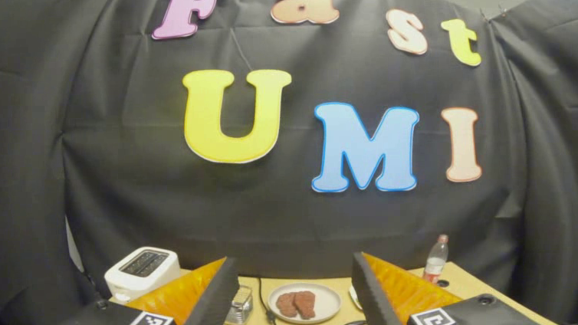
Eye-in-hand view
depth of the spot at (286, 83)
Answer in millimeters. 785 millimeters from the camera.
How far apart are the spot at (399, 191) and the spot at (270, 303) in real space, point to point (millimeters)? It comes to 590 millimeters.
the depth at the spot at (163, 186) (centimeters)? The camera is 74.4 centimeters from the spot at (163, 186).
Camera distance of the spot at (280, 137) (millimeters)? Somewhere near 779 millimeters.
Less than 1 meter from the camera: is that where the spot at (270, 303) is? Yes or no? Yes.
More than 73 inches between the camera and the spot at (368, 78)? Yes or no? No.
